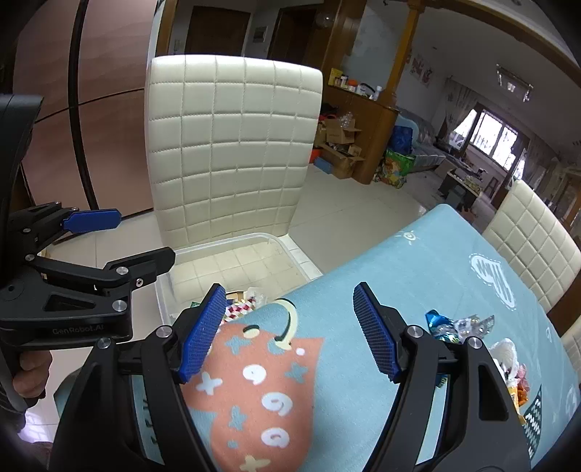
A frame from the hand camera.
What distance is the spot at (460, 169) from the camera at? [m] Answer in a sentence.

I'd say 3.37 m.

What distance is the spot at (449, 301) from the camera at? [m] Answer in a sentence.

I'd say 0.24 m.

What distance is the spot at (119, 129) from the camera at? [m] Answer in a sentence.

I'd say 0.83 m.

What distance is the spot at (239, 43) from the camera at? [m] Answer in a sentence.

I'd say 2.76 m.

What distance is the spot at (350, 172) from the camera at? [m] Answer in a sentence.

I'd say 2.23 m.

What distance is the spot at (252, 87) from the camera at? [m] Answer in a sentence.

I'd say 0.38 m.

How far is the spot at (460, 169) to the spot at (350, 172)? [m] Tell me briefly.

Estimated: 3.07 m.

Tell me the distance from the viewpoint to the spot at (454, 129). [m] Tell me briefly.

3.92 m or so.

